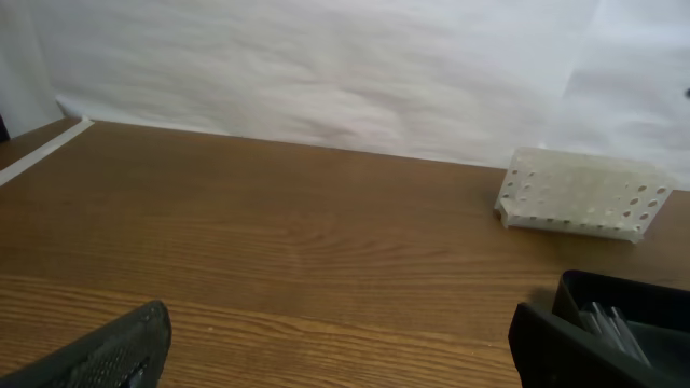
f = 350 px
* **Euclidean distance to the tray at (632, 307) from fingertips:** 37.9 cm
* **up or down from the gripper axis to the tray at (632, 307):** down
